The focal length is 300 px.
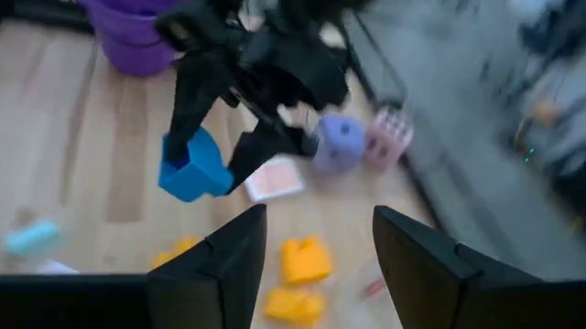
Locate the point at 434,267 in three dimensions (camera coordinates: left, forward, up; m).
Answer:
(-0.032, 0.068, -0.023)

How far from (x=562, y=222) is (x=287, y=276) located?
286.8cm

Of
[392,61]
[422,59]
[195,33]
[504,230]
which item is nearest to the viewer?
[195,33]

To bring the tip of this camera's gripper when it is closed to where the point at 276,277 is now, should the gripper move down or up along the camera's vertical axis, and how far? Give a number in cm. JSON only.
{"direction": "down", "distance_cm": 13.6}

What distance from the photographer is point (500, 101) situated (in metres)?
3.092

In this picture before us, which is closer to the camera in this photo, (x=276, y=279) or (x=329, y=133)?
(x=276, y=279)

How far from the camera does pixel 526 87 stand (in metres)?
2.871

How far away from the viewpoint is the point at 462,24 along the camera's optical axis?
157.69 inches

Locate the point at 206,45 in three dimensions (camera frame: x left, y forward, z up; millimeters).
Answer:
(64, 218, 88)

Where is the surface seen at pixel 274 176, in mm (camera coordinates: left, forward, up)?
(31, 486, -19)

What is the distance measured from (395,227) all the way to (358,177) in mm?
494

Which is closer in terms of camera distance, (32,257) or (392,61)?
(32,257)

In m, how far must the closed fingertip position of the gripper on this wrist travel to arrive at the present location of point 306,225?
0.372

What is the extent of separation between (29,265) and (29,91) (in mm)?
281

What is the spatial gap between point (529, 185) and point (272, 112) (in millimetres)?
2940

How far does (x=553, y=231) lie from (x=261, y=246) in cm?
291.2

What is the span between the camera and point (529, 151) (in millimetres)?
2701

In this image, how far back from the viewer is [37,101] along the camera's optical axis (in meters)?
0.449

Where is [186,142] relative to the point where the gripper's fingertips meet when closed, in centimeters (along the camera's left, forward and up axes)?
(9.3, 11.9, 3.6)

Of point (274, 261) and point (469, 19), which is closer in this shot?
point (274, 261)

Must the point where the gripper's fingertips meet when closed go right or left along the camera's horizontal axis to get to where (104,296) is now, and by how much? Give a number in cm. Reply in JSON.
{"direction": "left", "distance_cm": 3.3}

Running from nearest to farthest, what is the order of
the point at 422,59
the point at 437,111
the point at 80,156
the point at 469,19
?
1. the point at 80,156
2. the point at 437,111
3. the point at 422,59
4. the point at 469,19

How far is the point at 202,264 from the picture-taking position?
0.063 metres

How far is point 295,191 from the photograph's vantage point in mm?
484

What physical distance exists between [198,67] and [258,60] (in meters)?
0.048

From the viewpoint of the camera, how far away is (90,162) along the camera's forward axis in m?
0.420

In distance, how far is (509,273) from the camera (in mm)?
60
